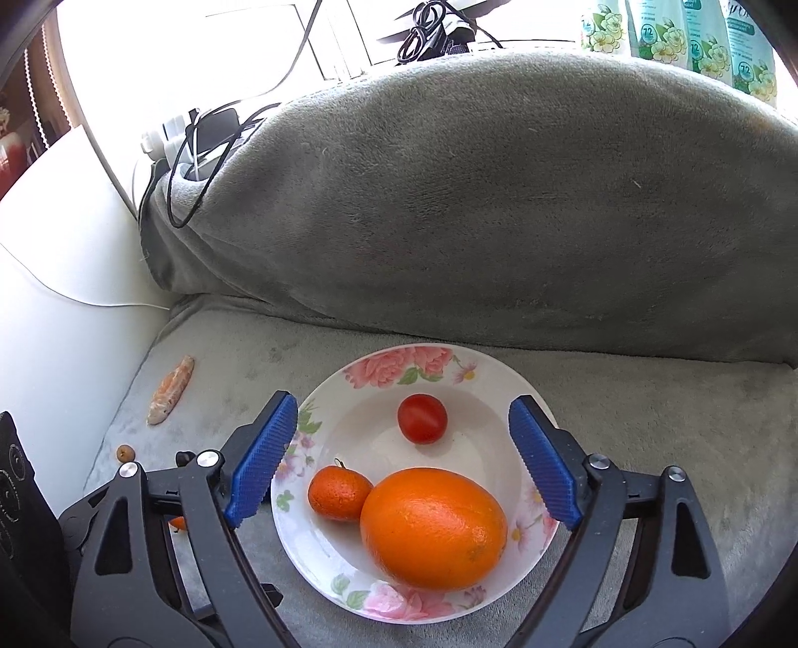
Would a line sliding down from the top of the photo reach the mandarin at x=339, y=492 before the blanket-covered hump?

no

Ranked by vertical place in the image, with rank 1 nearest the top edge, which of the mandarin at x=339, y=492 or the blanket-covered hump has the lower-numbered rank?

the blanket-covered hump

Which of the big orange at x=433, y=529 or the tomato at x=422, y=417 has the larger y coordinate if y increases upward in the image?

the tomato

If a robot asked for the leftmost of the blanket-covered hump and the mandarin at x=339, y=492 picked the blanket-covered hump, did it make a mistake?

yes

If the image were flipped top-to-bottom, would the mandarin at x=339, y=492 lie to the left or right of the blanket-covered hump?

left

